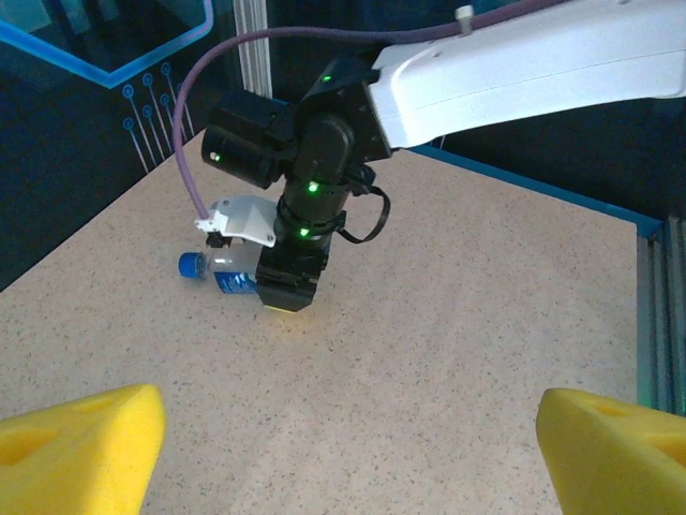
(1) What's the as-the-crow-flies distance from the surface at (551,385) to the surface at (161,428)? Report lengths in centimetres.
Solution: Just about 45 centimetres.
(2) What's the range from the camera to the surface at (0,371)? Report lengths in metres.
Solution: The surface at (0,371) sits about 0.43 metres away.
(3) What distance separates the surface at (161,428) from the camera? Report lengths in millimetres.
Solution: It's roughly 95 millimetres from the lens.
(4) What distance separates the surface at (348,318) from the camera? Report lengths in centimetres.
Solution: About 49 centimetres.
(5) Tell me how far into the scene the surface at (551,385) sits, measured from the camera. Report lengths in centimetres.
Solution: Around 45 centimetres.
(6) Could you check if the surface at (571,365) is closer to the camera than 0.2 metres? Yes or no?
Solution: no
